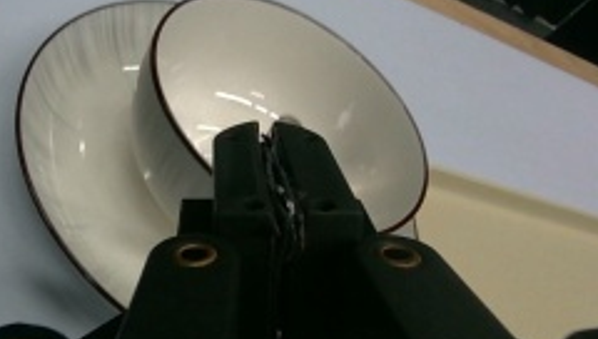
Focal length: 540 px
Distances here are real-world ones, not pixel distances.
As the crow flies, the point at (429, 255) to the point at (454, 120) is 352 mm.
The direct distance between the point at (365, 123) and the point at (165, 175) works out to 103 mm.
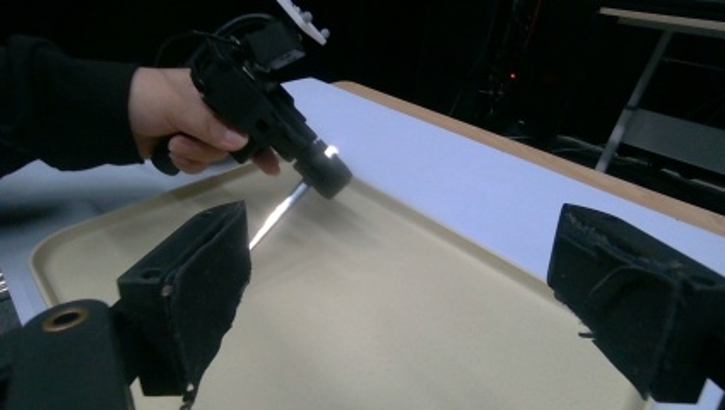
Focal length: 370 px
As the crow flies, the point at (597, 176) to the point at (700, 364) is 503 mm.
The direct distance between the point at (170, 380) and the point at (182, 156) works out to 244 mm.
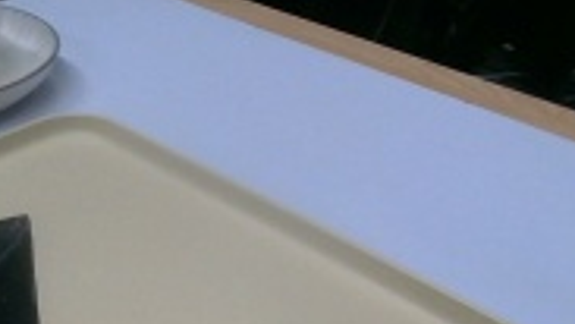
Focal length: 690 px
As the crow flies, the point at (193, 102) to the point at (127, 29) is 141 mm.
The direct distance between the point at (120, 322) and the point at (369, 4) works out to 1390 mm.
